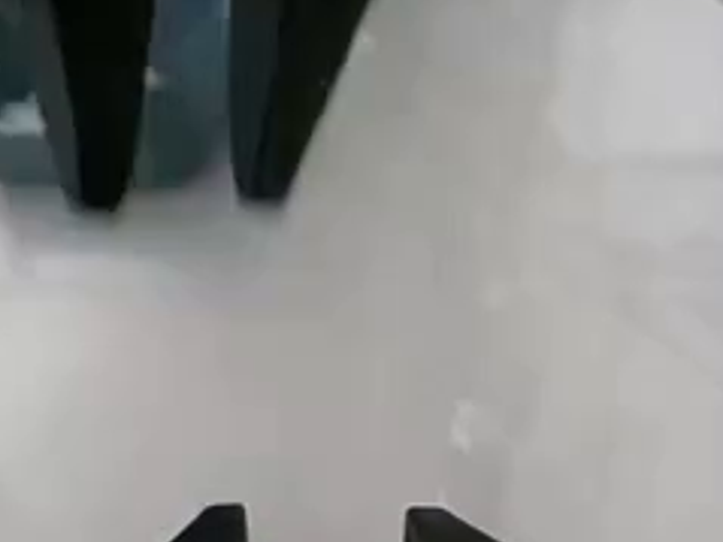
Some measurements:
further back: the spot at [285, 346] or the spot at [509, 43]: the spot at [509, 43]
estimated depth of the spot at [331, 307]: 38.6 centimetres
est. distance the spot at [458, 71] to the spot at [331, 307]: 16.0 centimetres
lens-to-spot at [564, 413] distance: 33.0 centimetres
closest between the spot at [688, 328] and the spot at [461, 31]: the spot at [688, 328]
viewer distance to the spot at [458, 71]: 48.9 centimetres
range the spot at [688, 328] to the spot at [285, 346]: 14.2 centimetres
